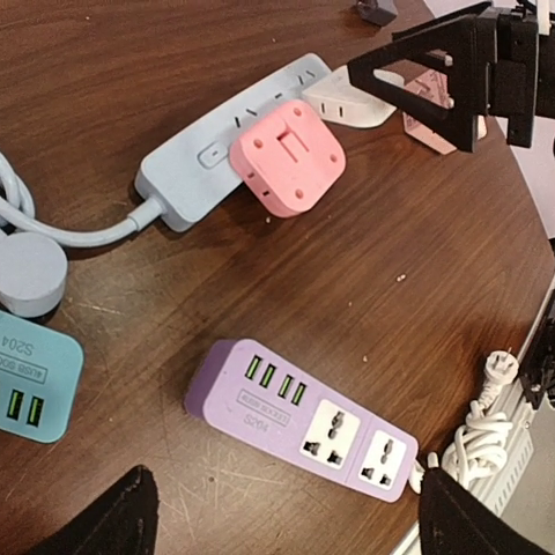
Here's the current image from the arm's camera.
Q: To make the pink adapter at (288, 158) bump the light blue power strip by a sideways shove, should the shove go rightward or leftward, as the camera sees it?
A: Leftward.
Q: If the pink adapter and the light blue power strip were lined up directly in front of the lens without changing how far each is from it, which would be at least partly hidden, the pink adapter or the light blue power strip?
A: The pink adapter.
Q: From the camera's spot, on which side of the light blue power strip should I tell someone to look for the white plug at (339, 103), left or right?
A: Right.
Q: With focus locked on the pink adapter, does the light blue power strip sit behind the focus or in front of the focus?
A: In front of the focus.
